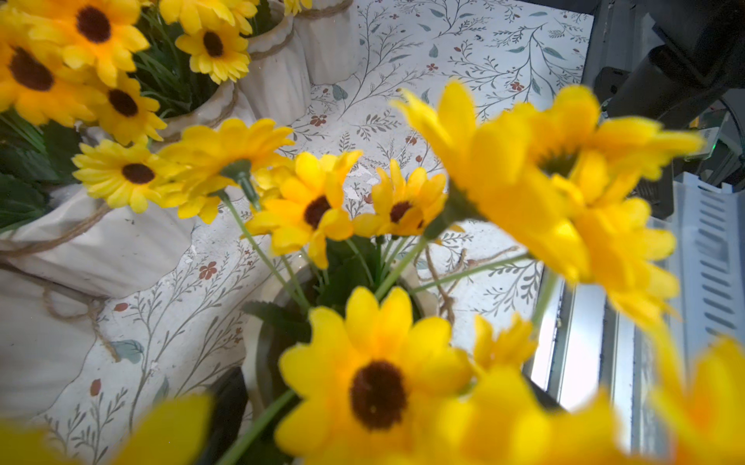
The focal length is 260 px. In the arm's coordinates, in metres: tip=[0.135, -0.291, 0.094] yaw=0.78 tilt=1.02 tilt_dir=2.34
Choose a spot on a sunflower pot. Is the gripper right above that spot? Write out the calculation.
Sunflower pot: at (102, 250)
Spot straight below the gripper: (372, 390)
Error right in the image ≈ -0.163 m
Error up in the image ≈ 0.067 m
Image right, in the arm's axes = (cos(yaw), sin(yaw)) = (cos(0.78), sin(0.78)) = (0.711, 0.703)
Image up, in the arm's axes = (-sin(yaw), cos(yaw)) = (-0.703, 0.711)
Move = error right · image right + error up · image up = -0.163 · (0.711, 0.703) + 0.067 · (-0.703, 0.711) = (-0.163, -0.067) m
New position = tip + move = (0.135, -0.291) + (-0.163, -0.067) = (-0.028, -0.358) m
Distance to move = √((-0.163)² + (-0.067)²) = 0.176 m
Lined up (within 0.02 m)? 0.176 ≥ 0.02, so no
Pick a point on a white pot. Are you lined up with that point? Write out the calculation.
White pot: at (275, 84)
Spot straight below the gripper: (372, 390)
Error right in the image ≈ -0.089 m
Error up in the image ≈ 0.230 m
Image right, in the arm's axes = (cos(yaw), sin(yaw)) = (cos(0.78), sin(0.78)) = (0.711, 0.703)
Image up, in the arm's axes = (-sin(yaw), cos(yaw)) = (-0.703, 0.711)
Move = error right · image right + error up · image up = -0.089 · (0.711, 0.703) + 0.230 · (-0.703, 0.711) = (-0.225, 0.101) m
New position = tip + move = (0.135, -0.291) + (-0.225, 0.101) = (-0.090, -0.190) m
Distance to move = √((-0.225)² + 0.101²) = 0.247 m
Lined up (within 0.02 m)? 0.247 ≥ 0.02, so no
